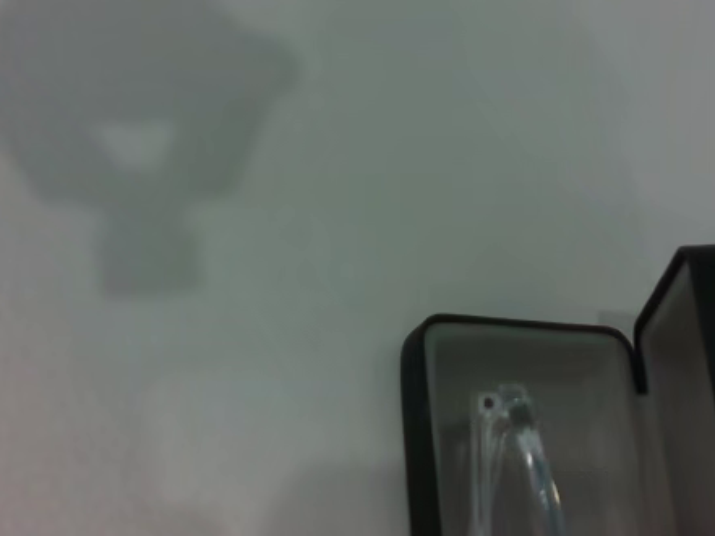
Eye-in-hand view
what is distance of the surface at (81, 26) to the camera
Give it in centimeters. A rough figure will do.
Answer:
26
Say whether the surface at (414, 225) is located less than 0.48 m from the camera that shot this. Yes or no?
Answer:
Yes.
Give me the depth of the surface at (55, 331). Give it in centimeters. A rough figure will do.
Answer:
23
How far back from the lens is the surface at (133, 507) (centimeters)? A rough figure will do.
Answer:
22
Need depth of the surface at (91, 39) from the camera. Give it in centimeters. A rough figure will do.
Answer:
26
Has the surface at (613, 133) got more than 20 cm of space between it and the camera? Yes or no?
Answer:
Yes.
